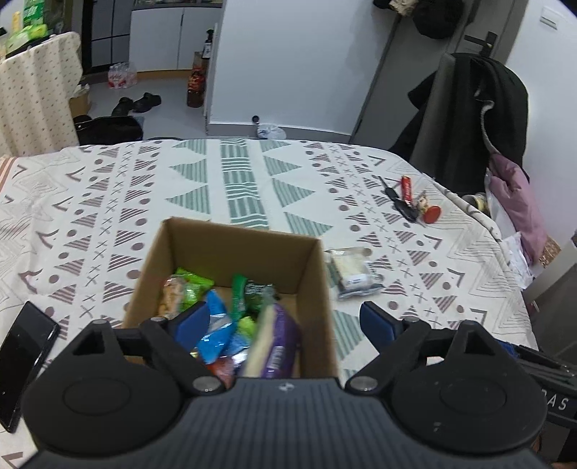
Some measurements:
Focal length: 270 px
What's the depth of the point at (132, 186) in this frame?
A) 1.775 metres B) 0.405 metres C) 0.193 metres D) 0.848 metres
B
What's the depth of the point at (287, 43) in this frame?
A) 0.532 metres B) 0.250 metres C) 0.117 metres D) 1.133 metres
D
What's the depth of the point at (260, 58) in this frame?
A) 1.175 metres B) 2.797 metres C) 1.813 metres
A
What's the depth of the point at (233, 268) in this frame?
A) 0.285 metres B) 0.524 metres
A
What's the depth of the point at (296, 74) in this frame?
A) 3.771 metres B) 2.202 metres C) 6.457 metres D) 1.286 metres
D
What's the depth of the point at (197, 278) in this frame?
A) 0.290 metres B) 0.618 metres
A
